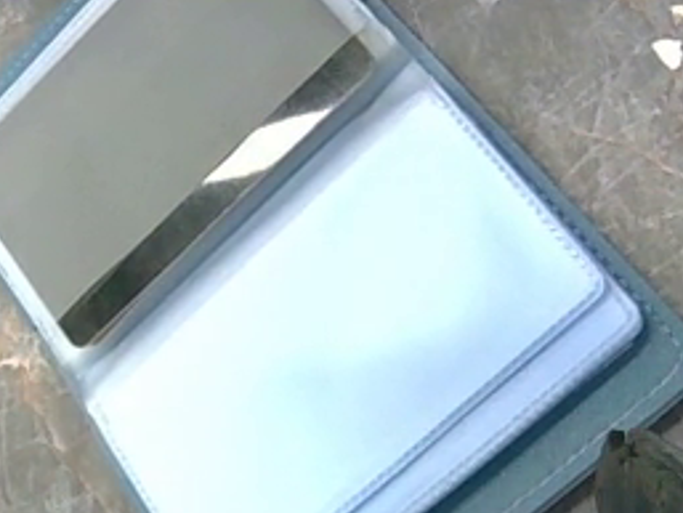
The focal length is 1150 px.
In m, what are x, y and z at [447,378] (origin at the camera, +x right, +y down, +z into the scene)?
(0.018, 0.022, 0.203)

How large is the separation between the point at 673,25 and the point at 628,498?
10.5 cm

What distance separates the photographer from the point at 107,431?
0.231 meters

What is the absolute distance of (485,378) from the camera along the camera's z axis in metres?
0.200

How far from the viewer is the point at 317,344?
21.5cm

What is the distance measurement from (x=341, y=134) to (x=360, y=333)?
0.128 feet

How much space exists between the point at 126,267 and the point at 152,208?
1.3 cm

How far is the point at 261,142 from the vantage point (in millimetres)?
229

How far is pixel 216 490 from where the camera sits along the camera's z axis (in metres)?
0.217

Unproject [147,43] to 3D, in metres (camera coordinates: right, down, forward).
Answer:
(-0.041, -0.044, 0.243)

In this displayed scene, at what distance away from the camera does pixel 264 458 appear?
0.215m

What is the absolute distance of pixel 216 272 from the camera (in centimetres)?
22.7

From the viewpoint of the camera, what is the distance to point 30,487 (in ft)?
0.816

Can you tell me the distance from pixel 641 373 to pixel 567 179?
0.040 m

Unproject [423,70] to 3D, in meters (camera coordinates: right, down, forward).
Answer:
(0.015, -0.035, 0.220)

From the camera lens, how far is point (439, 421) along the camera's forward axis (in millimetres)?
202

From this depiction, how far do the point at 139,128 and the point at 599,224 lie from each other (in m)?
0.096
